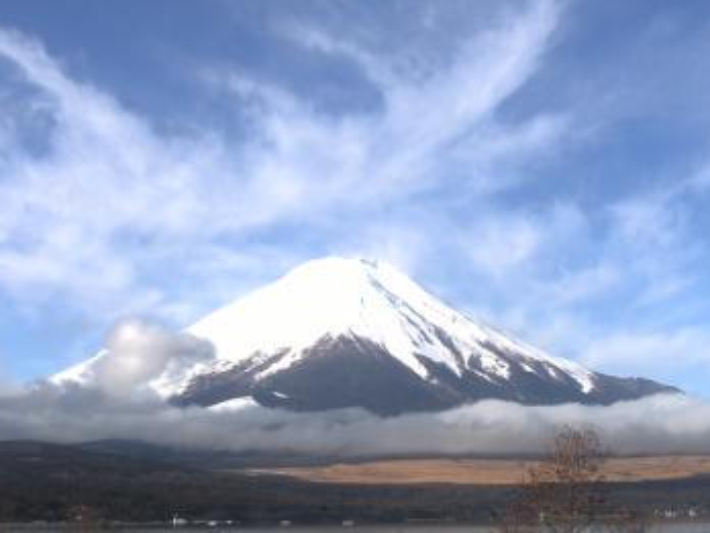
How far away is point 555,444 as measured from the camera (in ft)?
93.3

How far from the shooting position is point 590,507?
89.0ft

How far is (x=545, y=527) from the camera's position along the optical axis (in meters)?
26.8

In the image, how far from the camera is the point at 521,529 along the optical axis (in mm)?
26944

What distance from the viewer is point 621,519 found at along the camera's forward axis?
27.1 meters

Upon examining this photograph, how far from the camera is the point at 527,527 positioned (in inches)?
1066

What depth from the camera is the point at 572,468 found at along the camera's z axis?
27.6 metres
